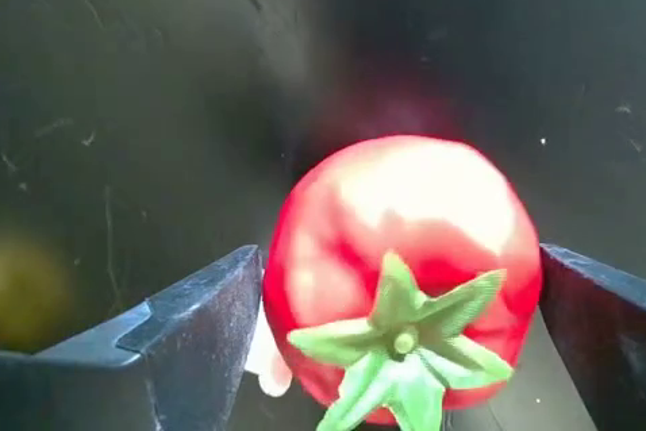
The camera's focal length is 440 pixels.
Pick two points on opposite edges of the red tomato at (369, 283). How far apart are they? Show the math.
Actual span ≈ 6.3 cm
Edges: (264, 283), (541, 283)
Span in the image = 541 - 264 = 277 px
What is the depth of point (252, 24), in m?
0.125
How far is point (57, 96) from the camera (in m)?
0.131
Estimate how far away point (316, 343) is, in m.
0.089
